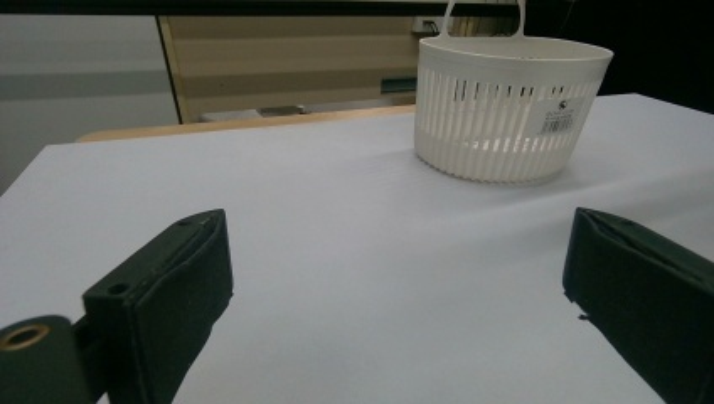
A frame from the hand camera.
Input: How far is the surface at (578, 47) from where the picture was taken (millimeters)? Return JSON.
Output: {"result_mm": 333}
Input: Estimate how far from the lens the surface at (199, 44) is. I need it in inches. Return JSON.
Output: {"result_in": 48.2}
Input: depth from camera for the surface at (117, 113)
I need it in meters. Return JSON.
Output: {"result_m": 1.203}
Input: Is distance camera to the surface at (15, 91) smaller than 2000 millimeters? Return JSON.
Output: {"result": true}
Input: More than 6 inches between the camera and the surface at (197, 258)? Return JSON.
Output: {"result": false}
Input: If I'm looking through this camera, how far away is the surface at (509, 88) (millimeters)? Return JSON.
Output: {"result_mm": 261}
